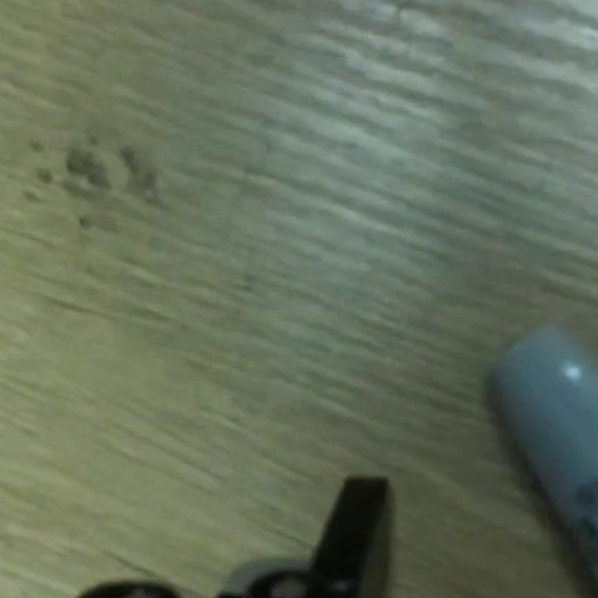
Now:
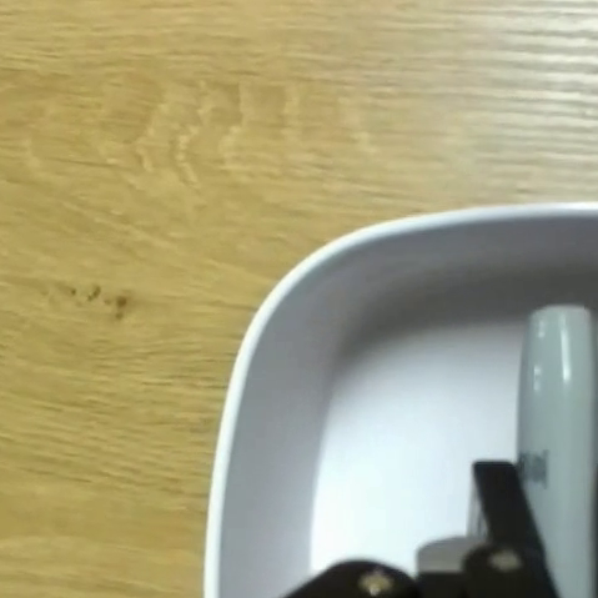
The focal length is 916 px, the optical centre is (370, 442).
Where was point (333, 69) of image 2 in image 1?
out of view
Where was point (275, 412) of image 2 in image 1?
out of view
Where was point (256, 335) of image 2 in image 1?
out of view
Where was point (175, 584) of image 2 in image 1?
out of view
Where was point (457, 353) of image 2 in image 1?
out of view
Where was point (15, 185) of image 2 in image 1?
out of view
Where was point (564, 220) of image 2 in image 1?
out of view
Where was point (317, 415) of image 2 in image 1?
out of view
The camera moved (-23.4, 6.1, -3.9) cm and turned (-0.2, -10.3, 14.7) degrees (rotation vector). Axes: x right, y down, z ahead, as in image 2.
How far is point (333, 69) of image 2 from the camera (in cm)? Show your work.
Same point in image 1: out of view, so can't triangulate
Depth by eye ≈ 27.2 cm
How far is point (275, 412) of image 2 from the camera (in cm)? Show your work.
Same point in image 1: out of view, so can't triangulate
Depth by eye ≈ 24.1 cm
